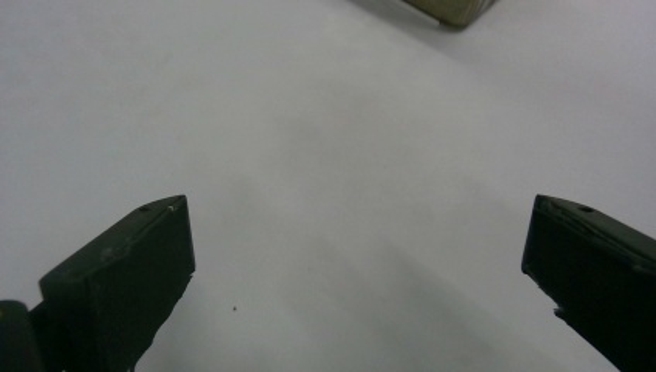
estimated 3D distance, point (235, 90) to point (455, 179) (cm): 12
point (16, 264)–point (464, 65) distance (cm): 23
farther object (point (464, 65) | point (389, 214)): point (464, 65)
depth reading for point (16, 264) (cm): 13
lens-to-point (455, 179) distance (cm): 15
point (444, 59) depth value (cm): 19
point (235, 90) camera distance (cm): 17
